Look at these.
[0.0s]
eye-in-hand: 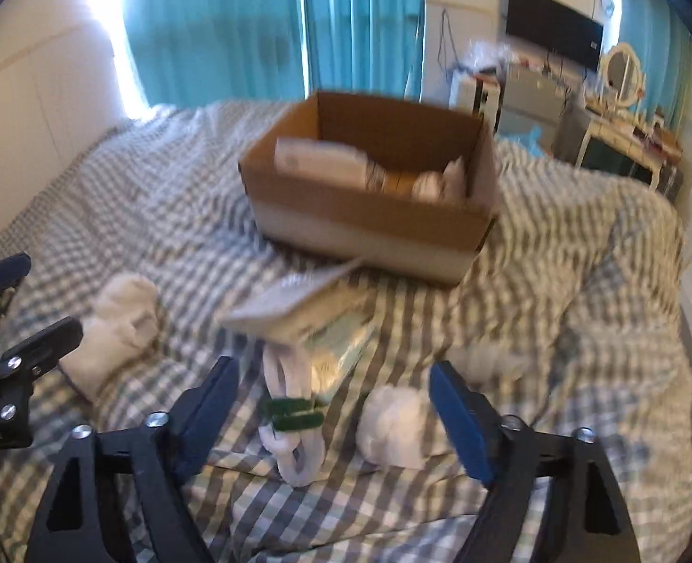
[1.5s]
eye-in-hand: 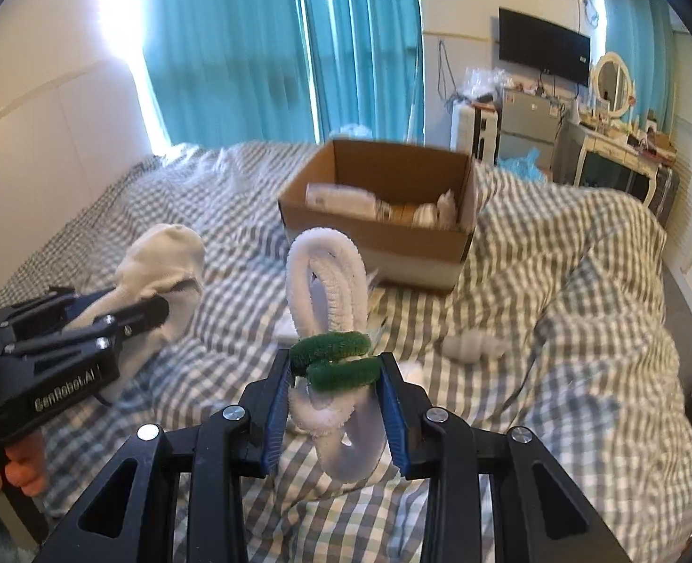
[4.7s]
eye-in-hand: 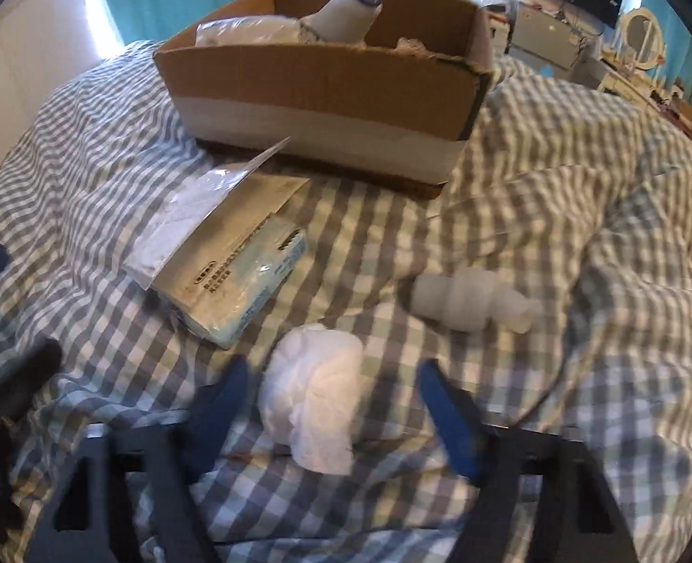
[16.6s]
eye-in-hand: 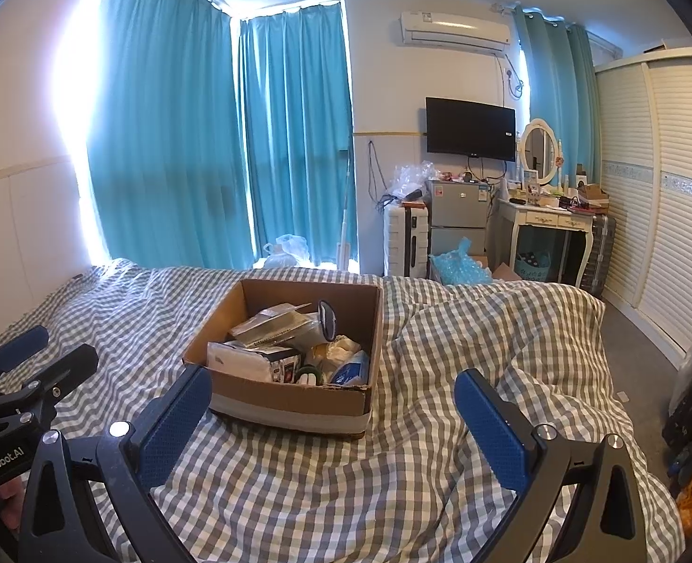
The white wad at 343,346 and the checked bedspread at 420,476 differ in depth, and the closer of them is the checked bedspread.
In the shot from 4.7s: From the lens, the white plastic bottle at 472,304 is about 13.2 centimeters away.
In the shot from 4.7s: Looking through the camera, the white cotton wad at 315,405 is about 9.8 centimeters away.
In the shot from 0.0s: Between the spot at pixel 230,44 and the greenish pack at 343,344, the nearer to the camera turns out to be the greenish pack at 343,344.
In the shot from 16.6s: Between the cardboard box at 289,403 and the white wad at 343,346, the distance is 13.1 centimeters.
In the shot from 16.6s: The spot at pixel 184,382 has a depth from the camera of 8.5 centimeters.
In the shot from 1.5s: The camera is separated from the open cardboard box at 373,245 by 31.0 centimeters.
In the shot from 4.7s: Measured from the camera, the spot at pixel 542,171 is 18.4 centimeters away.
